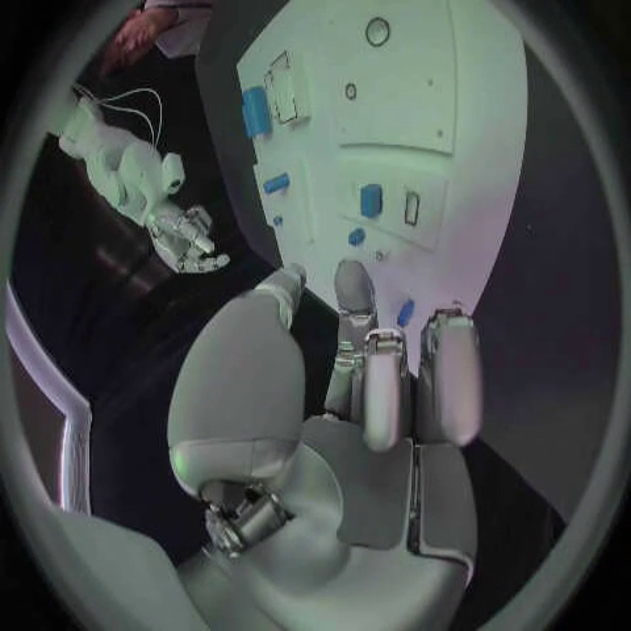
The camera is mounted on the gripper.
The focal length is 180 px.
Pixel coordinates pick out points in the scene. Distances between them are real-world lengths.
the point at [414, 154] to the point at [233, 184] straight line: 39.4 cm
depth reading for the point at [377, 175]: 13.9 cm
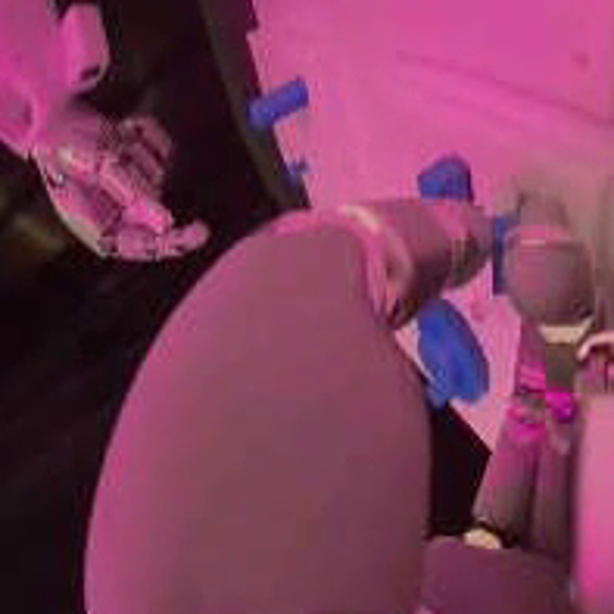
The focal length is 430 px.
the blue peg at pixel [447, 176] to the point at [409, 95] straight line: 4.1 cm
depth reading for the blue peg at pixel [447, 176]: 15.3 cm
